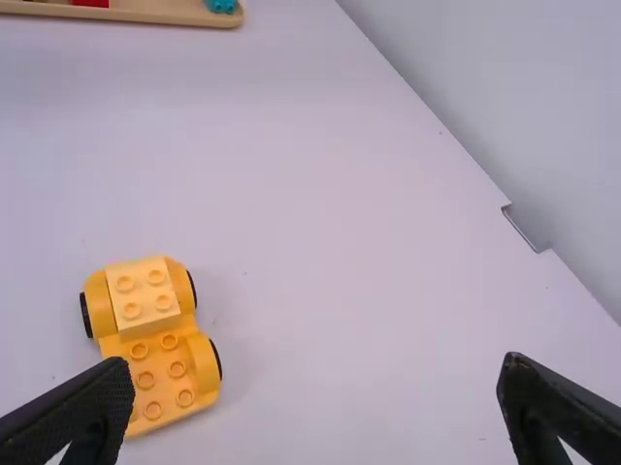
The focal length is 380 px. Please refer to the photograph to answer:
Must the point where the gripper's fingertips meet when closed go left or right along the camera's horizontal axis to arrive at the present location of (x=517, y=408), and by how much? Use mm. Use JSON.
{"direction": "right", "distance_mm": 46}

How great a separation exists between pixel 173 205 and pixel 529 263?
0.356 meters

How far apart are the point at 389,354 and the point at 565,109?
339 millimetres

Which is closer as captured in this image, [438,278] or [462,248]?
[438,278]

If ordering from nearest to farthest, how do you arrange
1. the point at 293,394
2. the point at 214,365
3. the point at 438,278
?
1. the point at 214,365
2. the point at 293,394
3. the point at 438,278

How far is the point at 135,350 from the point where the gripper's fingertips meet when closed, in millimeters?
148

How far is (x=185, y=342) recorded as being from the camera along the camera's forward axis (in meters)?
0.213

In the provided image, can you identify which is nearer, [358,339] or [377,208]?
[358,339]

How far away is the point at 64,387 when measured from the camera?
0.074 m

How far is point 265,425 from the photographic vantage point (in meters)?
0.225

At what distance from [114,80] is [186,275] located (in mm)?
229

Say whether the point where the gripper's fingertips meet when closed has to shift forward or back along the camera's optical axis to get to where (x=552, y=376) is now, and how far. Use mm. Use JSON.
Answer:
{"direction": "back", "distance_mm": 18}

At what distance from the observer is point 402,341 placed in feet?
0.951

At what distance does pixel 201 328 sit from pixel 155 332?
3.8cm

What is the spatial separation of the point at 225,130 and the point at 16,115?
160mm

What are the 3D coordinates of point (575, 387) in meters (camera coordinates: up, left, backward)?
(-0.029, -0.050, -0.072)

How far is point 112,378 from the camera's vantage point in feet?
0.282

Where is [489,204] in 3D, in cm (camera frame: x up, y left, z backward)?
(3.7, -20.4, -43.5)

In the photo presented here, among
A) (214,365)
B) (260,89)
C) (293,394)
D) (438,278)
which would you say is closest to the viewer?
(214,365)

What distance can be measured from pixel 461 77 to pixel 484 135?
0.084 meters

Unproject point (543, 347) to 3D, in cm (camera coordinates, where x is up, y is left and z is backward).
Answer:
(-9.9, -20.7, -33.7)

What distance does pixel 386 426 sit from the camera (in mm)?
249

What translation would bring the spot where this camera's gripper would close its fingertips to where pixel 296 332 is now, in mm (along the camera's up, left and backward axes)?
(-32, 11, -170)

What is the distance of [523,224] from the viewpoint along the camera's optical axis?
17.53 inches

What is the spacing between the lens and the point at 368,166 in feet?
1.307

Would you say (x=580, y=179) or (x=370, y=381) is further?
(x=580, y=179)

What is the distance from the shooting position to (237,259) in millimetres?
283
